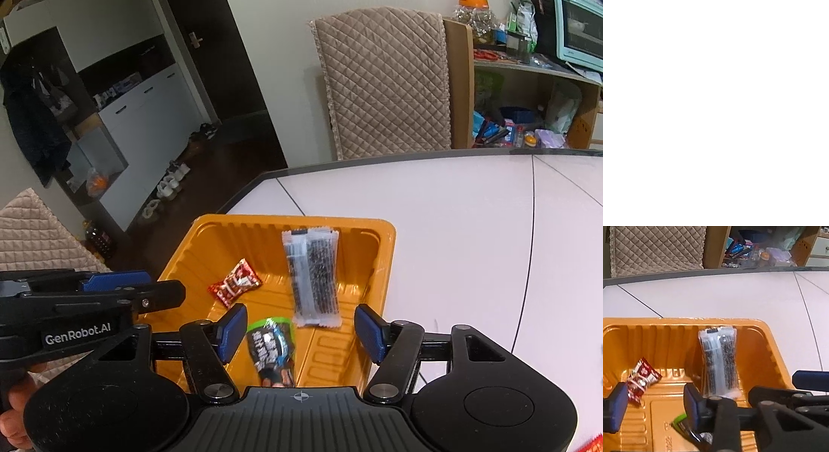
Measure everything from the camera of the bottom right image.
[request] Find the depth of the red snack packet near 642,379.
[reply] I'd say 26.3 centimeters.
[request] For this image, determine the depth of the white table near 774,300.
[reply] 47.5 centimeters.
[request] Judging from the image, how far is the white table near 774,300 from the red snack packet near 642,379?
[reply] approx 32.1 centimeters
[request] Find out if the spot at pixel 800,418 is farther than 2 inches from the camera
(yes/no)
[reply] yes
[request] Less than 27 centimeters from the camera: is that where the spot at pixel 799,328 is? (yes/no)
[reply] no
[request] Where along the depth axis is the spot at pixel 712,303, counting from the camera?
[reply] The spot at pixel 712,303 sits about 41.7 centimeters away.
